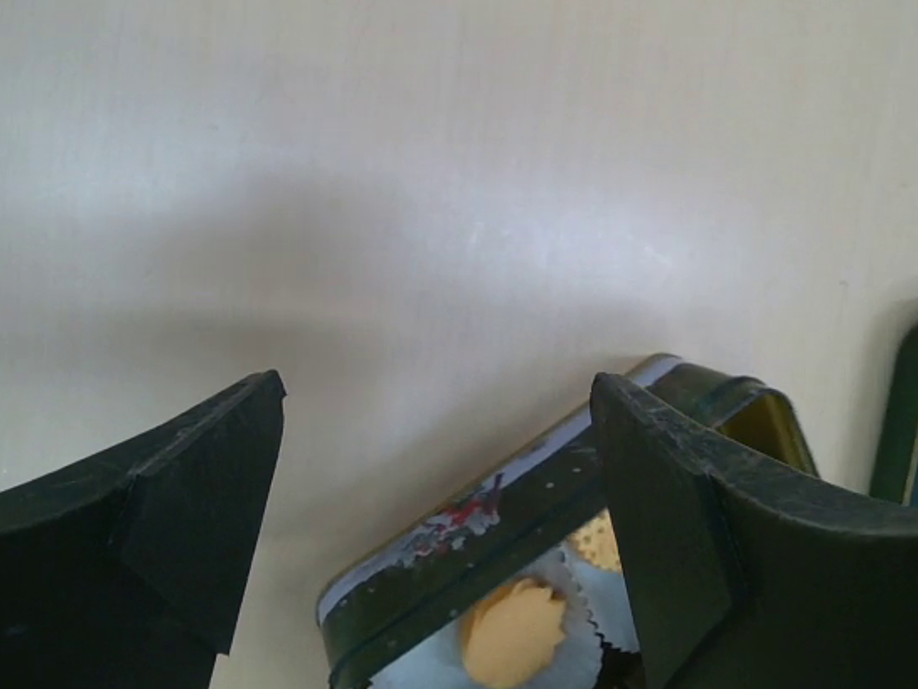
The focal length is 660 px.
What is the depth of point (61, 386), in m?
0.192
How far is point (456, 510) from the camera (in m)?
0.220
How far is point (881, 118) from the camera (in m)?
0.277
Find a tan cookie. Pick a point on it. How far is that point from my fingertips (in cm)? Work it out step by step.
Where the fingertips would meet: at (436, 386), depth ≈ 14.9 cm
Tan cookie: at (511, 632), depth ≈ 22.7 cm
Ahead = object depth − fingertip depth = 22.7 − 14.9 = 7.8 cm
Right of the fingertips ≈ 2.3 cm
Down from the fingertips ≈ 9.4 cm
Distance = √(ahead² + right² + down²) = √(7.8² + 2.3² + 9.4²) = 12.4 cm
